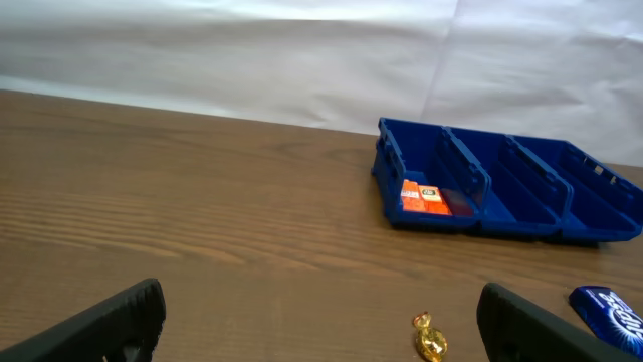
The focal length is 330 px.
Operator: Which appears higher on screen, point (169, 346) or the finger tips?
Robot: the finger tips
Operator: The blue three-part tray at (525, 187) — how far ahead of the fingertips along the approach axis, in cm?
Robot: approx. 32 centimetres
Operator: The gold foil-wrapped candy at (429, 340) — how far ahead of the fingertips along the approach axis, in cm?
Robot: approx. 11 centimetres
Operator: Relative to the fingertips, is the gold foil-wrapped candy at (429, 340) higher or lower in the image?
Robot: lower
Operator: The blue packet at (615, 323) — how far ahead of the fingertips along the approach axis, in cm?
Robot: approx. 14 centimetres
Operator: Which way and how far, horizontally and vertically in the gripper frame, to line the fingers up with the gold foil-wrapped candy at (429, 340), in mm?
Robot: 86 millimetres to the right and 159 millimetres down
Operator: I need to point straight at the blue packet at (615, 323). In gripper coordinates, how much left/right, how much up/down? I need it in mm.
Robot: 252 millimetres to the right and 160 millimetres down
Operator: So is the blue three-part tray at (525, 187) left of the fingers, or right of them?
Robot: right
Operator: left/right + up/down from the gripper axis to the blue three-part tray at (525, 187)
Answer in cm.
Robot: 26 centimetres to the right and 12 centimetres down
